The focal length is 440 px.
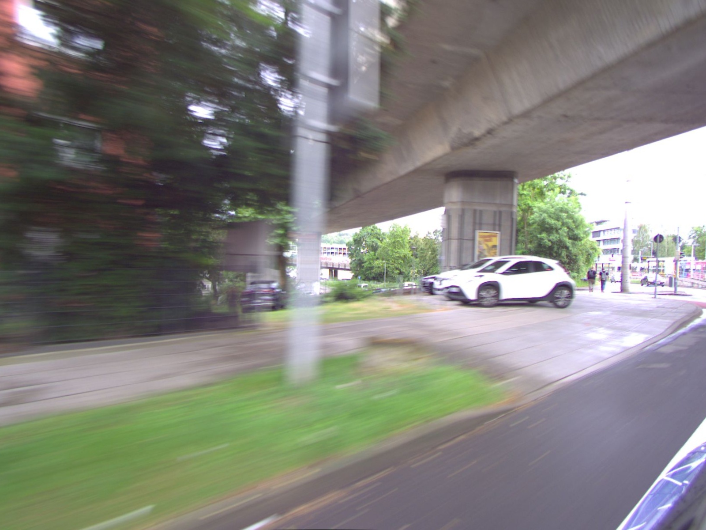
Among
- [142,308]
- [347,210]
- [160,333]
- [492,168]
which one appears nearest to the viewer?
[142,308]

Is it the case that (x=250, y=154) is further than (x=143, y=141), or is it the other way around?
(x=250, y=154)

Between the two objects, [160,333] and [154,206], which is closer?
[154,206]

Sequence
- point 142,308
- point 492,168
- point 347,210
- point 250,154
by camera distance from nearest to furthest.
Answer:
point 250,154 → point 142,308 → point 492,168 → point 347,210

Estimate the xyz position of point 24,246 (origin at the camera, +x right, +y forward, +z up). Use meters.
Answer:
(-4.69, 5.95, 0.25)

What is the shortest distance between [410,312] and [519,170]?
16.9 m

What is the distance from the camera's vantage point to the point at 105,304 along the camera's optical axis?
20.9 feet

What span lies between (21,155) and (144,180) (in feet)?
6.00

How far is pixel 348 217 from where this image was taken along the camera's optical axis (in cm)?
5336

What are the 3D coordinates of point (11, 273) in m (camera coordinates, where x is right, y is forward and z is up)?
(-4.64, 5.65, -0.11)

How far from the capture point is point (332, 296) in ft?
60.4

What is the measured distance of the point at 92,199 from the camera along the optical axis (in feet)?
20.0

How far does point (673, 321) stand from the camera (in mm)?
11066

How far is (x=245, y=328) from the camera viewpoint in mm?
7949

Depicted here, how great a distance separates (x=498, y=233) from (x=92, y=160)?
2261 cm

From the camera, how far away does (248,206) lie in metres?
8.15

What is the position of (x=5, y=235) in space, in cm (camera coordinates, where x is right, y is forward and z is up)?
(-481, 576, 39)

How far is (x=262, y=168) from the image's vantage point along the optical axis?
5964 millimetres

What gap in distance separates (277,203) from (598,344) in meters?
7.31

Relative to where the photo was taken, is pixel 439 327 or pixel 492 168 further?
pixel 492 168

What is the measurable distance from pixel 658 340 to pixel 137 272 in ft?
31.6

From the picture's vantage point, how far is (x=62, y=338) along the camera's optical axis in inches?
251

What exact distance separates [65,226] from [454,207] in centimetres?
2088
